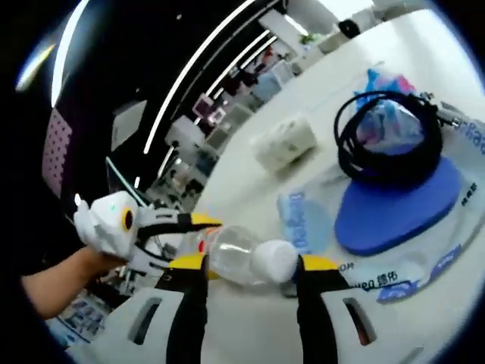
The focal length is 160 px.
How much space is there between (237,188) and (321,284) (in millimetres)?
304

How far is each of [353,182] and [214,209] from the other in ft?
1.123

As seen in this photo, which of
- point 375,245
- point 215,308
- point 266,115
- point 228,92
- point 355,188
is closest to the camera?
point 375,245

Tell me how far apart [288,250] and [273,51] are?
19.194 feet

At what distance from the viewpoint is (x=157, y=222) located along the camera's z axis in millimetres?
195

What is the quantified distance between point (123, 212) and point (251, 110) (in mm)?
2459

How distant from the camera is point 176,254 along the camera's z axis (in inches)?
17.49

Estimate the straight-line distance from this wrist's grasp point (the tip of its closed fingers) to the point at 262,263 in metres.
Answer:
0.033

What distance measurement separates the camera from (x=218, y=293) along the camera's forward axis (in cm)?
17.9

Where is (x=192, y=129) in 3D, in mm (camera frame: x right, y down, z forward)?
(-1819, -1758, 4688)

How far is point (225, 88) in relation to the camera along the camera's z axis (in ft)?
9.721

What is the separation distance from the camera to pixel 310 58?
2.069 meters

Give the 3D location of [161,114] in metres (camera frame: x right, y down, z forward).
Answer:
(-2.536, -2.024, 3.806)

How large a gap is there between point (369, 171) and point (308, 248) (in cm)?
7.8

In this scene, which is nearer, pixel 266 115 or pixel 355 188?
pixel 355 188

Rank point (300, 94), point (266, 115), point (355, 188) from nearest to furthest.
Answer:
1. point (355, 188)
2. point (300, 94)
3. point (266, 115)

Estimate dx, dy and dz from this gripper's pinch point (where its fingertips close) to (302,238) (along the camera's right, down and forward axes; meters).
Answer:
(0.034, -0.009, 0.000)

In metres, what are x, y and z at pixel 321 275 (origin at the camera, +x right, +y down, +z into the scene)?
(0.041, 0.052, 0.074)

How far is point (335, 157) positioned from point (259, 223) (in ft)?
0.425

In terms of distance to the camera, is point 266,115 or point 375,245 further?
point 266,115

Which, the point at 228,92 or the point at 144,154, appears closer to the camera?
the point at 228,92

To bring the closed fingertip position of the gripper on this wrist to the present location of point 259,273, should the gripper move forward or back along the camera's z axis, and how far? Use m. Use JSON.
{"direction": "back", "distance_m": 0.033}

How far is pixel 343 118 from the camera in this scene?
0.195 meters

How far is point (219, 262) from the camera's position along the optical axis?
135 mm

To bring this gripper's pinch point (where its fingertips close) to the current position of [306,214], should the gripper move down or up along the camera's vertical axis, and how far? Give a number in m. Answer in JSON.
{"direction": "up", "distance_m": 0.028}

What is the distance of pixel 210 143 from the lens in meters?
2.879

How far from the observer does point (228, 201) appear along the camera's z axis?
355 millimetres
